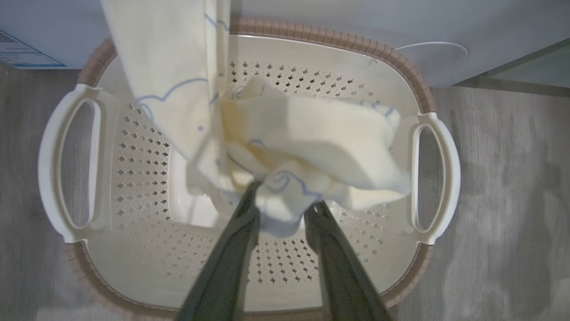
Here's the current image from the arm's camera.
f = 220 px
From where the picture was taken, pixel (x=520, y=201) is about 410 millimeters away.
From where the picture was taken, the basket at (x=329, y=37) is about 174 millimeters away.
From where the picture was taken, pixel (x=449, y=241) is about 371 millimeters away.
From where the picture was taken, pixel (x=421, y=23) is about 166 millimeters away.
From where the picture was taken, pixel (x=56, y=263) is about 278 millimeters away.
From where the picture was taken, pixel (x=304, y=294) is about 197 millimeters away.
